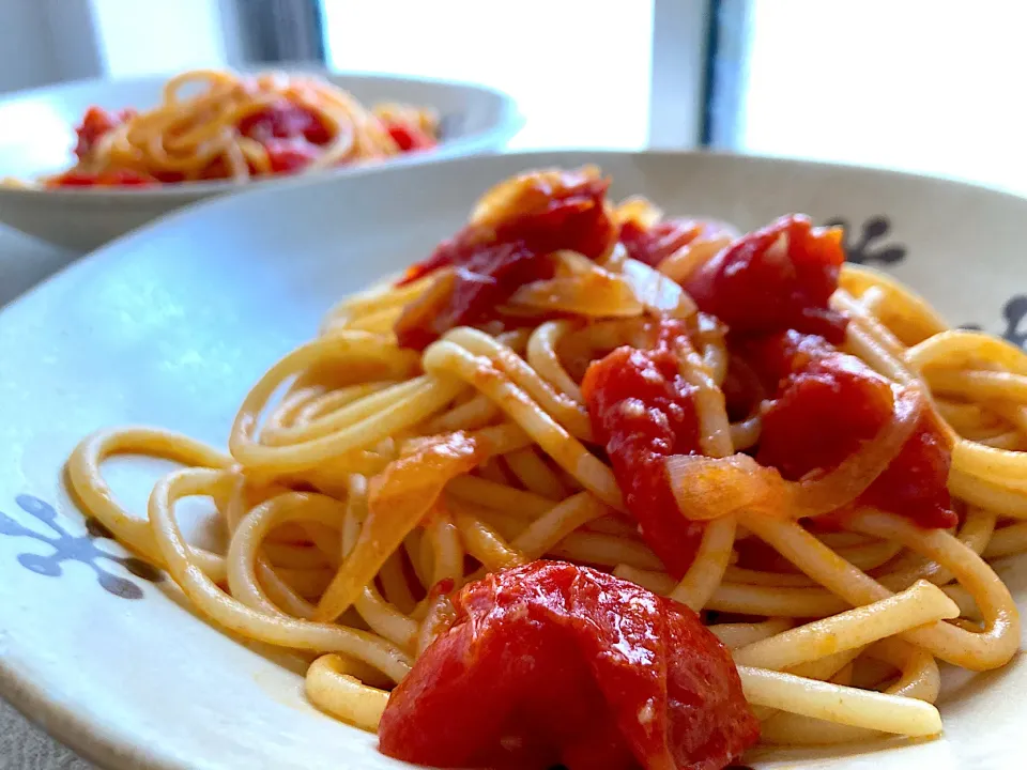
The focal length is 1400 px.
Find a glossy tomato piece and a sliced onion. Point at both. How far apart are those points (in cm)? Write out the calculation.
Glossy tomato piece: at (647, 439), depth: about 21.6 cm
Sliced onion: at (779, 493), depth: about 21.3 cm
Offset across the image: about 2.1 cm
Depth offset = 21.6 - 21.3 = 0.3 cm
Straight-line distance = sqrt(offset across the image^2 + depth offset^2) = sqrt(2.1^2 + 0.3^2) = 2.1 cm
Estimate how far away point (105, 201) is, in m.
0.298
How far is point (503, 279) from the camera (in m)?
0.249
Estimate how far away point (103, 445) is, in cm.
22.4
